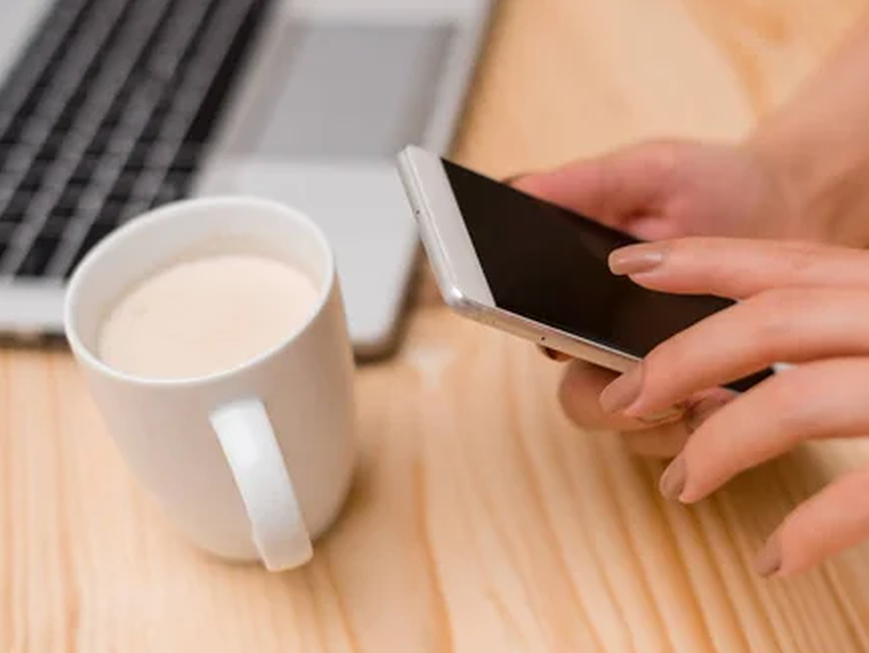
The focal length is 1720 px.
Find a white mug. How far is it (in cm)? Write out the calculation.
Location: (243, 415)
Opposite edges: (170, 205), (287, 565)
Apparent size = √((287 − 170)² + (565 − 205)²) = 379 px
Real size ≈ 11.9 cm
Distance from the camera = focal length × real size / apparent size = 1720 × 11.9 / 379 = 54.0 cm
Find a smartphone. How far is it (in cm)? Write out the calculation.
Location: (540, 267)
Opposite edges: (399, 170), (746, 389)
Apparent size = √((746 − 399)² + (389 − 170)²) = 410 px
Real size ≈ 13.1 cm
Distance from the camera = focal length × real size / apparent size = 1720 × 13.1 / 410 = 55.0 cm
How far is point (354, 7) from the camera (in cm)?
80.5
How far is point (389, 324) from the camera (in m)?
0.64
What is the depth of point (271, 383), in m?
0.52
